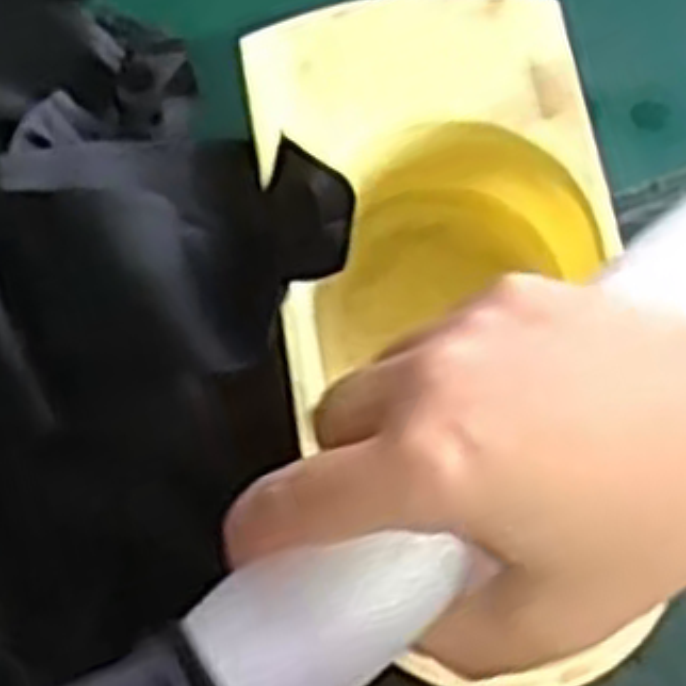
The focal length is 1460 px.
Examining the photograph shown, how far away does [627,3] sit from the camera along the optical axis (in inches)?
29.66

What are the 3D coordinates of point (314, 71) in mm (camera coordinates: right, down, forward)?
(-13, -119, 633)

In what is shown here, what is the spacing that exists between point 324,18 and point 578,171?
0.433 ft

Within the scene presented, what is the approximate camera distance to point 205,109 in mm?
694

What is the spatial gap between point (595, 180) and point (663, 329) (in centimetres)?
28.4

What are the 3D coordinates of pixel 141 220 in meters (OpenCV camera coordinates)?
(-0.084, -0.051, 0.609)

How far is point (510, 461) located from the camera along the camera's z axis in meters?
0.334

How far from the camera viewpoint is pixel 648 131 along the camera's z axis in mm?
739

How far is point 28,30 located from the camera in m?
0.718

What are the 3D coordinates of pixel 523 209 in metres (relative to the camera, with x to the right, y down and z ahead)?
(0.082, -0.061, 0.661)

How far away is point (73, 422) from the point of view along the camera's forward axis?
2.051 ft

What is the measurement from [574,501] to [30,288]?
34.6 cm

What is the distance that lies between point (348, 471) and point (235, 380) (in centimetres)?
25.0

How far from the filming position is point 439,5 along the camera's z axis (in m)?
0.647

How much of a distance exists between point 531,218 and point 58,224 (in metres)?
0.211

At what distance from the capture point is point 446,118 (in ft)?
2.060

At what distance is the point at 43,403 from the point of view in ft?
2.059
